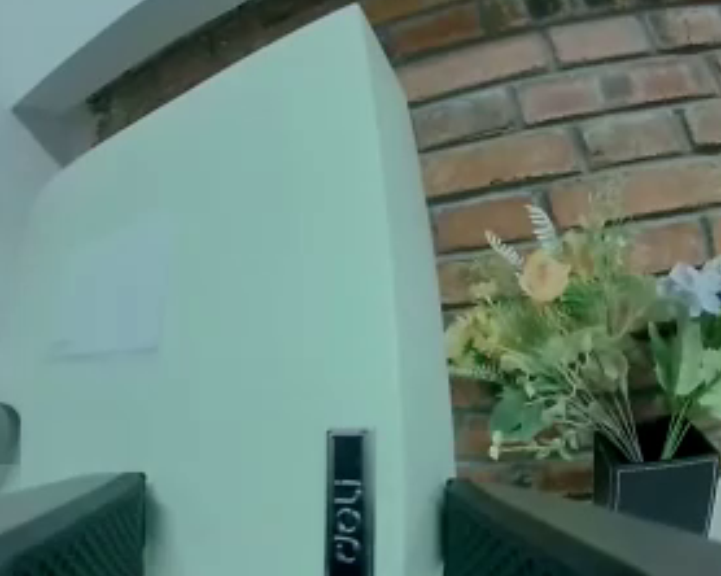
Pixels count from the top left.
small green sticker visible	Nope.
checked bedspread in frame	Nope.
the black label seen at (348, 522) range from camera	6.8 centimetres.
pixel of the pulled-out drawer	Not found.
